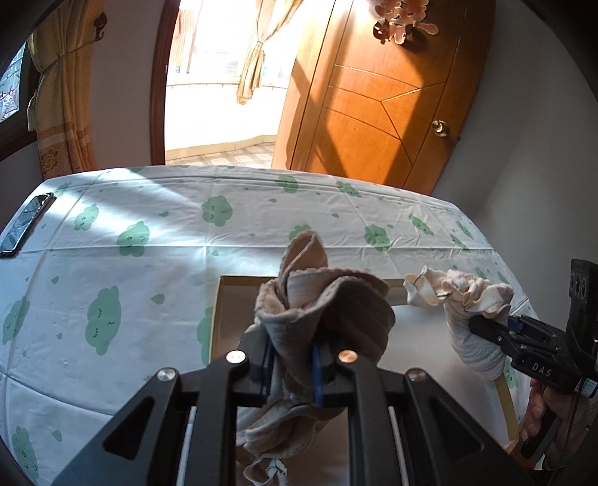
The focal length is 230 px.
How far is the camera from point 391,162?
2.575 feet

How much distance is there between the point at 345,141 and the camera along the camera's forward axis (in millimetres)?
904

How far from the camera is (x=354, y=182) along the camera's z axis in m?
0.442

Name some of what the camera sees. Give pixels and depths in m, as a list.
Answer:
- open balcony doorway (220,82): 1.751 m
- white cloud-print sheet (157,239): 0.217 m

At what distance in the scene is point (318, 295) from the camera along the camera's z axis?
0.310ft

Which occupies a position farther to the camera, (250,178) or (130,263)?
(250,178)

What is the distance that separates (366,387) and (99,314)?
0.677 ft

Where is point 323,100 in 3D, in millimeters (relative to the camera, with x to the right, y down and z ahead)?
(150, -736, 881)

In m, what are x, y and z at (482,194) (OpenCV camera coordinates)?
(0.724, -0.237, 0.619)

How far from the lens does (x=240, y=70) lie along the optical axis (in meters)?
1.760

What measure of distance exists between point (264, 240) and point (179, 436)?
223mm

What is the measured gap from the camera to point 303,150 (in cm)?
110.2

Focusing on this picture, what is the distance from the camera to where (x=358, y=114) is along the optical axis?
2.612 ft

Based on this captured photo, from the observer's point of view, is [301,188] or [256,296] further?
[301,188]

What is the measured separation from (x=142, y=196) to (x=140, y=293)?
17.2 centimetres

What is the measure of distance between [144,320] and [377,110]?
973 mm

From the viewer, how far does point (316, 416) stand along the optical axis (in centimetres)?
9.3
